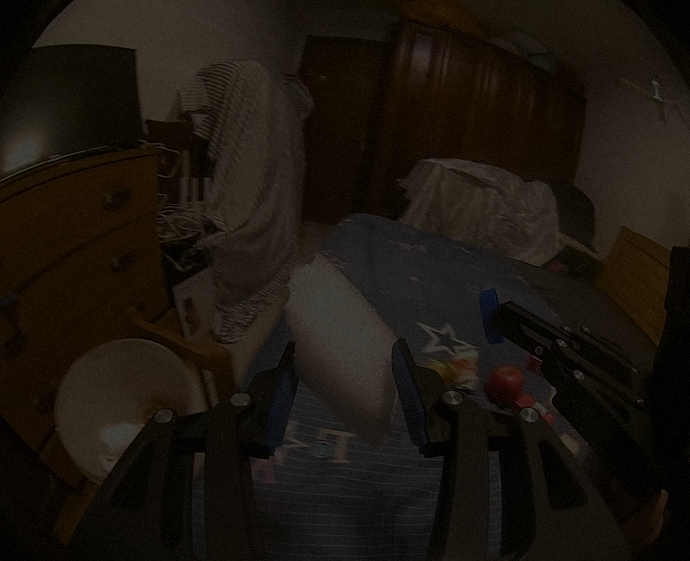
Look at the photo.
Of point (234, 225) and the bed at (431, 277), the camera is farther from point (234, 225).
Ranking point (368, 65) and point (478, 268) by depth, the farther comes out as point (368, 65).
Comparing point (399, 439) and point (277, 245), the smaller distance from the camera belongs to point (399, 439).
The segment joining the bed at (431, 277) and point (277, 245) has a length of 0.93 m.
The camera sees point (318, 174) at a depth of 2.46 m.
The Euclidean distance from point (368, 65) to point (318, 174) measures 1.27 m.
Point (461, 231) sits 1.55 m from the camera.
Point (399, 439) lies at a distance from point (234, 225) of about 1.06 m.
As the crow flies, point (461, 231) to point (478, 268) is 0.63 m.
